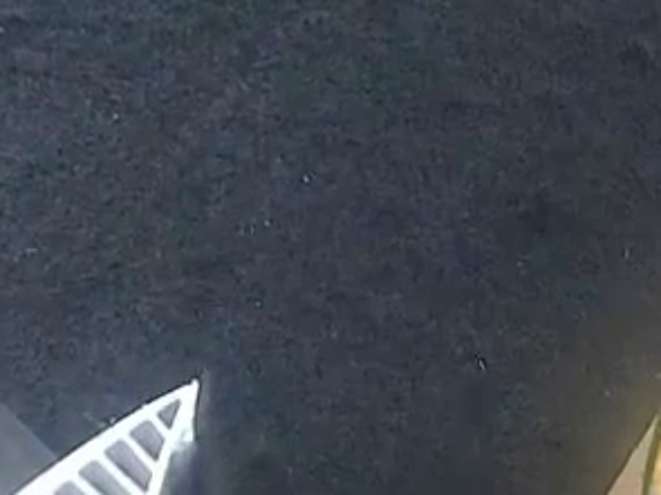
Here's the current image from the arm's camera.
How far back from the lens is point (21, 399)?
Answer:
16.0 cm.
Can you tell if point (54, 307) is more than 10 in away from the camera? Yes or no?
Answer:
no
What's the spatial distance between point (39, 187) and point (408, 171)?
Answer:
I'd say 7.1 cm.
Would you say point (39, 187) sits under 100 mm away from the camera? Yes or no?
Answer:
no
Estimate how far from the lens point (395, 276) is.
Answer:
Point (395, 276) sits about 19.2 cm away.
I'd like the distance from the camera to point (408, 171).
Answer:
Point (408, 171) sits about 20.3 cm away.
